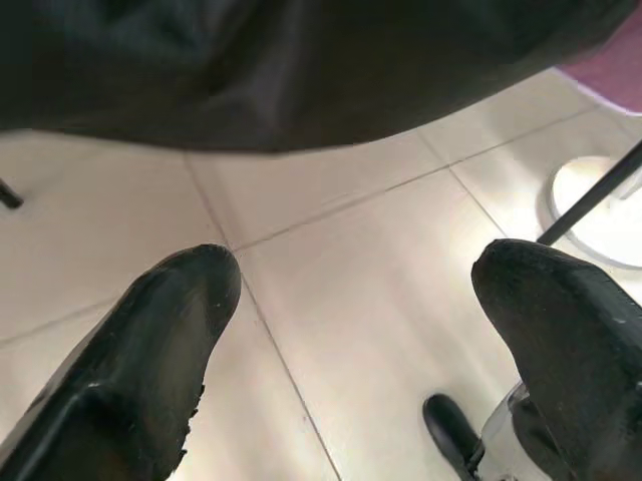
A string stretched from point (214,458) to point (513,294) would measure 26.1 inches.
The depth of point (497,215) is 34.3 inches.
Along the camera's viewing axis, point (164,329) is 2.6 inches out.
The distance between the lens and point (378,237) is 33.7 inches.
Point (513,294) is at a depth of 3.4 inches.
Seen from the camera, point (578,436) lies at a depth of 2.6 inches.
